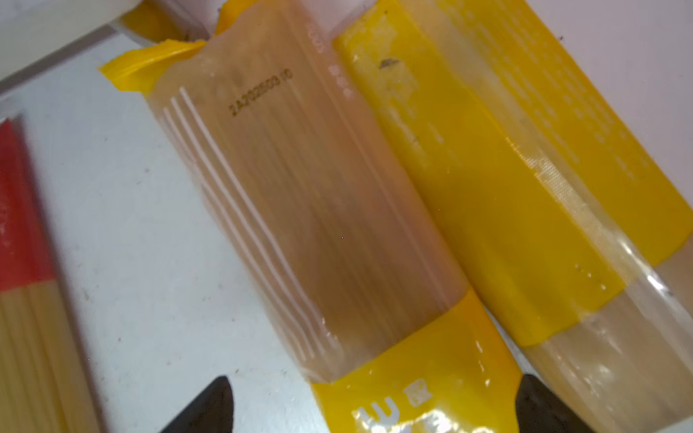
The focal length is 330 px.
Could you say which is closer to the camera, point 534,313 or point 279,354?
point 534,313

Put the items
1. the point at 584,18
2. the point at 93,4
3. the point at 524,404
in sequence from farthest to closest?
1. the point at 584,18
2. the point at 93,4
3. the point at 524,404

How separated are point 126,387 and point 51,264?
69 mm

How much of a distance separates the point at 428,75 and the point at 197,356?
165 millimetres

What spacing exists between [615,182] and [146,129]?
212 millimetres

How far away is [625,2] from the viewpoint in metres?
0.138

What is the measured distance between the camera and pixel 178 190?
0.563 feet

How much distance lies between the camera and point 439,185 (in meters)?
0.133

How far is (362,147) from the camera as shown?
0.405ft

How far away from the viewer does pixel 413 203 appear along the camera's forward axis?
12.4cm

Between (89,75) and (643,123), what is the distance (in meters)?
0.270

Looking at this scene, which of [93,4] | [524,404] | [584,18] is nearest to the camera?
[524,404]

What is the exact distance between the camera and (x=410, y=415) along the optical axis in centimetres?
12.2

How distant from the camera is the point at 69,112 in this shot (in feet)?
0.591

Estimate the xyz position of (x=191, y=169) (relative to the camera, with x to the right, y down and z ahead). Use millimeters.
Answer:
(-61, -18, 136)

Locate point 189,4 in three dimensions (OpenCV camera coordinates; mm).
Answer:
(-78, -99, 168)

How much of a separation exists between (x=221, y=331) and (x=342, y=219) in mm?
92

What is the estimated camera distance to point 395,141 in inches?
5.36

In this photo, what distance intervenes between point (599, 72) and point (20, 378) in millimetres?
295

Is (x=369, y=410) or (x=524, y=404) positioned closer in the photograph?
(x=524, y=404)

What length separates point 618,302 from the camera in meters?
0.116

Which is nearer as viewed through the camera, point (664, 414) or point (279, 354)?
point (664, 414)

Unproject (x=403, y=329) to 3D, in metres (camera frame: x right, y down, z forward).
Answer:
(0.021, 0.039, 0.121)
